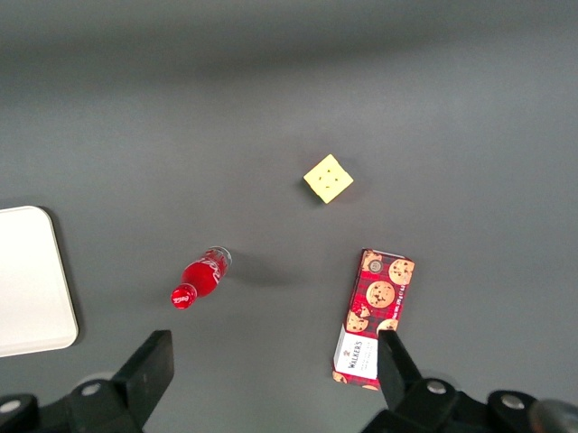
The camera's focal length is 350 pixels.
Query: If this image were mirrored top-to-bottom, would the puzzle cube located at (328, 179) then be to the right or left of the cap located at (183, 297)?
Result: Right
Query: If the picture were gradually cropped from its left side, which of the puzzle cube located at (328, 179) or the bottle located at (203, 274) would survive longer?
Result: The puzzle cube
